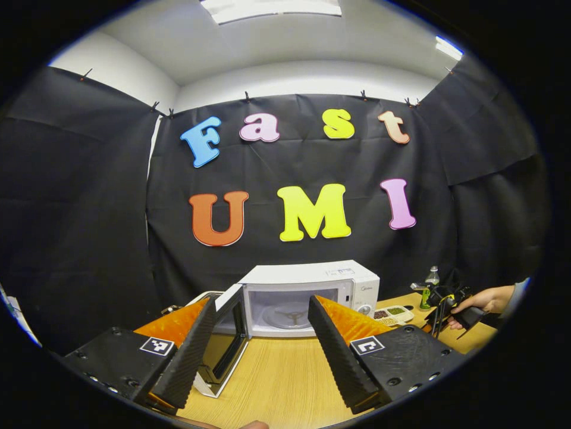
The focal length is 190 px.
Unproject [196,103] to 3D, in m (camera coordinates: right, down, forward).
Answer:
(-0.883, -1.312, 1.495)

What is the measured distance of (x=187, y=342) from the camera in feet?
0.22

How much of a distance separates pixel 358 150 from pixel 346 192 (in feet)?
0.96

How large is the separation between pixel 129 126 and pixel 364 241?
146.6 cm

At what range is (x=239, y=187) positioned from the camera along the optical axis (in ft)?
3.01

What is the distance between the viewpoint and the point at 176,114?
38.83 inches

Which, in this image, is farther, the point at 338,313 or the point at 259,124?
the point at 259,124

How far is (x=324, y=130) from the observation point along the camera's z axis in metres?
0.95

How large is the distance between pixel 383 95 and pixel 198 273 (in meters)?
1.78

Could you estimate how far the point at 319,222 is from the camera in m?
0.88

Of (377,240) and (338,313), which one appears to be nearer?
(338,313)

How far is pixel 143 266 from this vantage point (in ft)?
2.54

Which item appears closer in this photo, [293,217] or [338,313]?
[338,313]

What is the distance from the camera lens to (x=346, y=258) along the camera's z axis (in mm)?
840

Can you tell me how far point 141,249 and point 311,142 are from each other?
3.689 ft

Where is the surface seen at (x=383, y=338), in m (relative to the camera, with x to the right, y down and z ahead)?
(0.052, 0.070, 0.067)

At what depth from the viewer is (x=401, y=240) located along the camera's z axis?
83.5 centimetres

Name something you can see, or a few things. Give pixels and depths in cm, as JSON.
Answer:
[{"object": "white microwave", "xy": [311, 274], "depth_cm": 56.0}]
